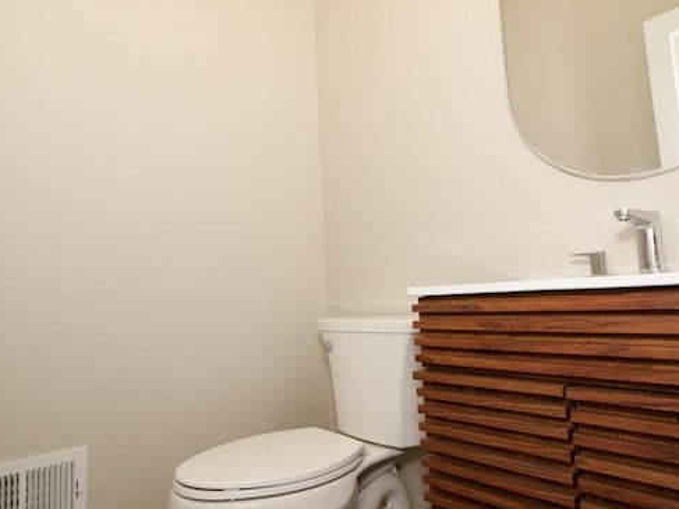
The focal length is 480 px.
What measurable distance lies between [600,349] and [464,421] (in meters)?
0.34

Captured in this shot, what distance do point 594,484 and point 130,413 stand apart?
3.82 feet

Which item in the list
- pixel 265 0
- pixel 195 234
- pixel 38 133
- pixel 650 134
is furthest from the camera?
pixel 265 0

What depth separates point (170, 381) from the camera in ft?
4.74

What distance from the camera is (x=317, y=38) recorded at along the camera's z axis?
196 centimetres

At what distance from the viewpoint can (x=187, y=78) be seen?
158 centimetres

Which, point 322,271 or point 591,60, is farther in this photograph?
point 322,271

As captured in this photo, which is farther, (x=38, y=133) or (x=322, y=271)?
(x=322, y=271)

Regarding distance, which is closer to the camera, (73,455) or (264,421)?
(73,455)

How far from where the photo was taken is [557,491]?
0.87 metres

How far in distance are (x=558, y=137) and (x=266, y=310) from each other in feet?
3.48

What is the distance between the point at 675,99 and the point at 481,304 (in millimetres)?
624

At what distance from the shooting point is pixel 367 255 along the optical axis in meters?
1.70

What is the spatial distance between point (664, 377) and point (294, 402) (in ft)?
4.00

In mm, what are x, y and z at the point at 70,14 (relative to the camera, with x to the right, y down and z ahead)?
(-766, -682, 1360)

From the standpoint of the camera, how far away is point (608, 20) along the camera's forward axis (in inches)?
45.6

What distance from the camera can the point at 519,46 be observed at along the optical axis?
1302 mm

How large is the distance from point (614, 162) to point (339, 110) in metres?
1.03

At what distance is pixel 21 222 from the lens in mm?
1238

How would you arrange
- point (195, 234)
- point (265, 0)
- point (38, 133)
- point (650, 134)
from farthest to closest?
point (265, 0) > point (195, 234) > point (38, 133) > point (650, 134)

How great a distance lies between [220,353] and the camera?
156 centimetres

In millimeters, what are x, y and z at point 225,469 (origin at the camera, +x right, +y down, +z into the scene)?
(-252, 473, 1061)

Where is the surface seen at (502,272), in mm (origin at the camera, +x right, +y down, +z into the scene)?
(438, 49, 1288)
